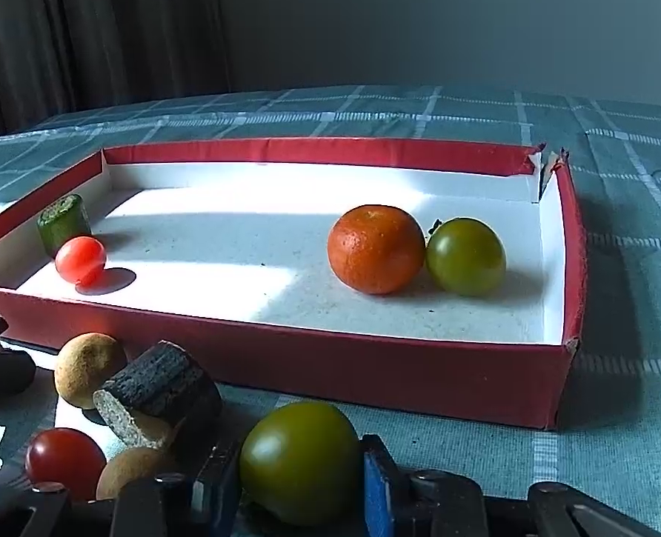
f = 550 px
The spot at pixel column 573, row 119 further away than the spot at pixel column 424, row 412? Answer yes or no.
yes
Compute the norm of the vector from the spot at pixel column 12, row 229 to the spot at pixel column 657, row 44.
roughly 107.9 centimeters
Please estimate how far the spot at pixel column 424, row 412 lies from the spot at pixel column 573, row 119.
roughly 42.6 centimeters
From the camera's viewpoint, is the spot at pixel column 657, row 44 closer in than the spot at pixel column 400, row 218? Answer yes or no.
no
